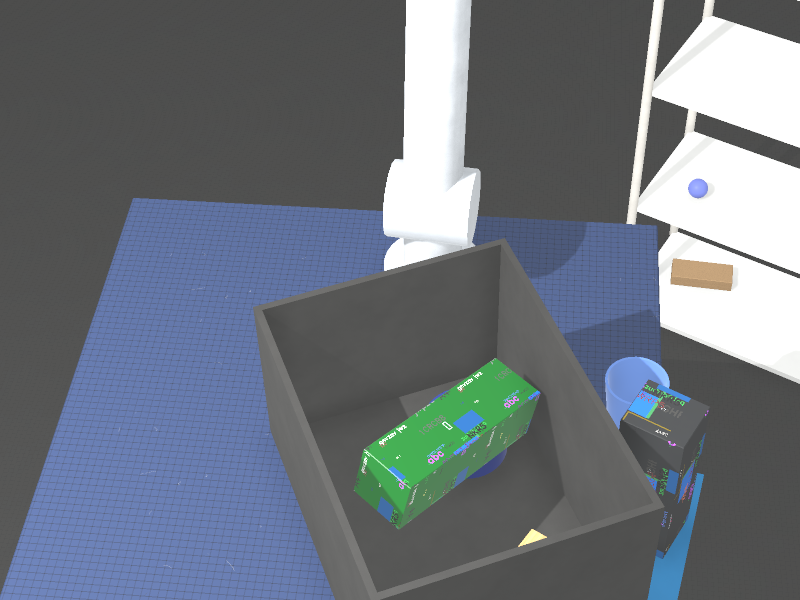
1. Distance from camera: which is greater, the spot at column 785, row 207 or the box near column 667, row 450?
The spot at column 785, row 207
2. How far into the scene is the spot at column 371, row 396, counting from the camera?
Approximately 1.77 m
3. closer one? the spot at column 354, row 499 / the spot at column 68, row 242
The spot at column 354, row 499
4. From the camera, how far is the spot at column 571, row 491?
Approximately 1.66 m
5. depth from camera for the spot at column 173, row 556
Approximately 1.65 m
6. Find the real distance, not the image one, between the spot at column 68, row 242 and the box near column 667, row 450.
Approximately 2.15 m
